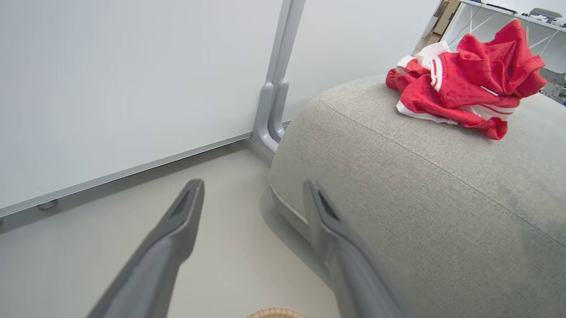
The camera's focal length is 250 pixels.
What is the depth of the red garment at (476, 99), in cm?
36.6
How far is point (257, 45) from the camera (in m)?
0.582
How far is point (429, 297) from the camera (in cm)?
34.7
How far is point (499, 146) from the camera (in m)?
0.338
